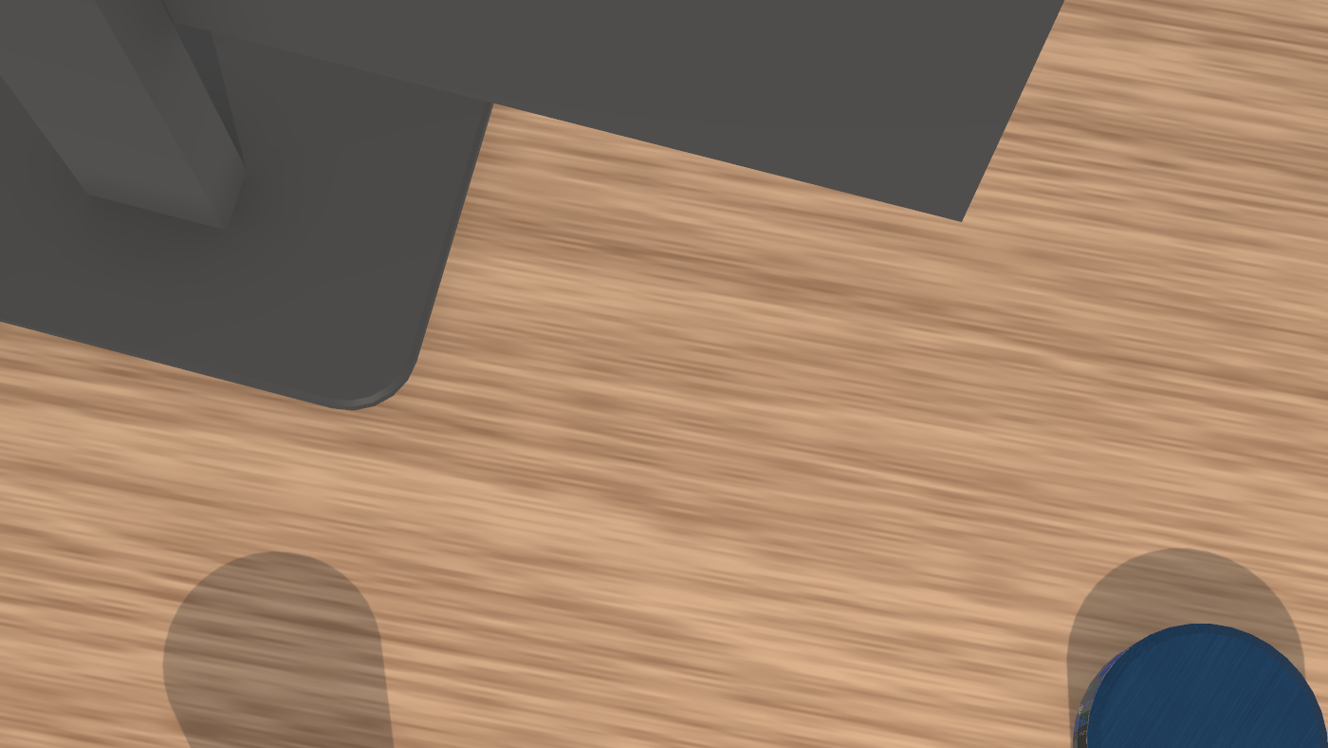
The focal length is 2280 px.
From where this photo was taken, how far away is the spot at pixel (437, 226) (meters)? The spot at pixel (437, 226) sits about 0.863 meters away.
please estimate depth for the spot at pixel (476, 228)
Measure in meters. Somewhere near 0.873 meters.
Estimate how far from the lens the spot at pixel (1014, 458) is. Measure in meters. About 0.855 meters from the camera.
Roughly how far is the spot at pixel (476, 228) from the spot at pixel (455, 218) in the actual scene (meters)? 0.011 meters or so.
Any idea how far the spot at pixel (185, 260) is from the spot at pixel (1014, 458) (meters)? Around 0.321 meters, point to point.
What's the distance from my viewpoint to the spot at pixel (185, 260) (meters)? It's roughly 0.858 meters from the lens.
